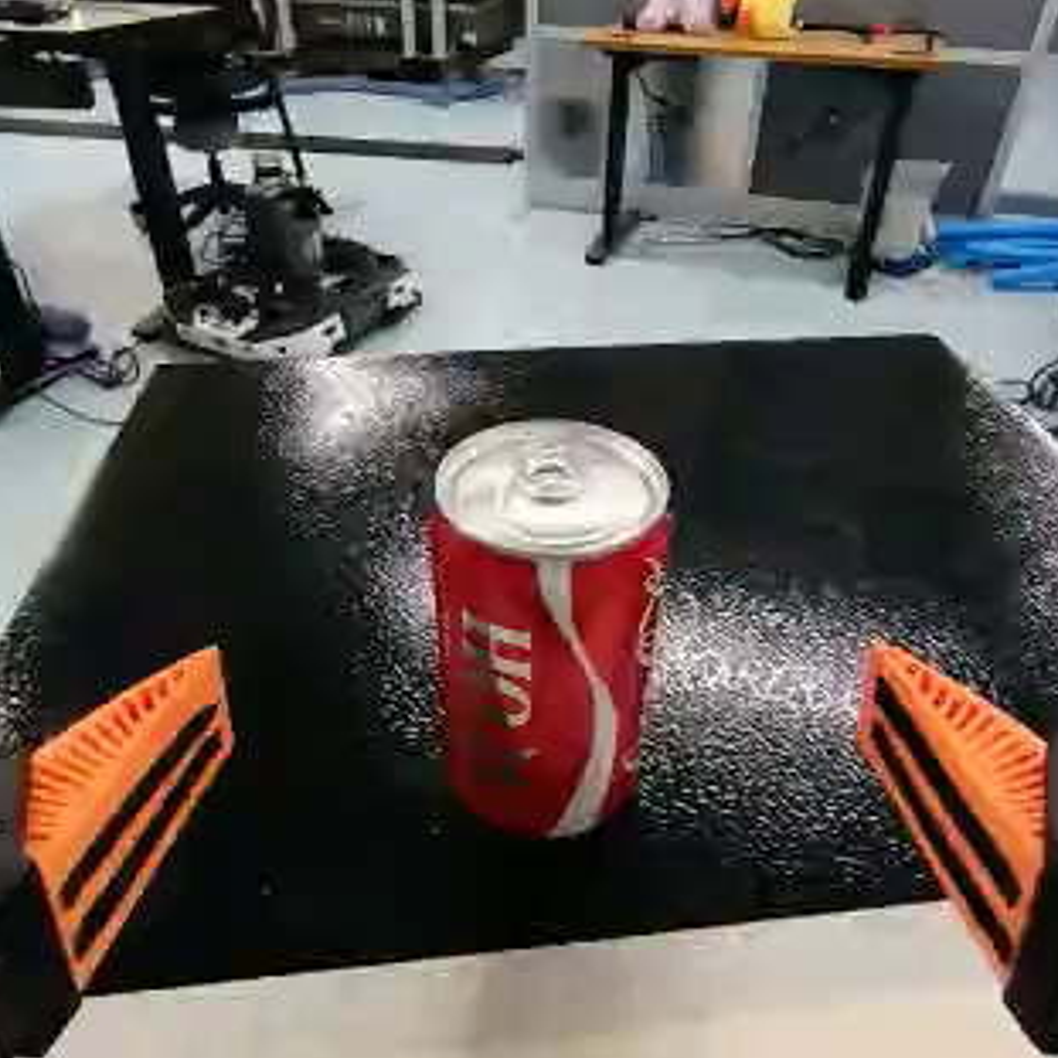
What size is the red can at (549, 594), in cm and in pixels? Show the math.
True size ≈ 11.2 cm
Edges: (549, 423), (549, 835)
Size in pixels = 835 - 423 = 412 px
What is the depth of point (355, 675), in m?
0.28
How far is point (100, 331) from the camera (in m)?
2.36
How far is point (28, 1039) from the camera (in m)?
0.12
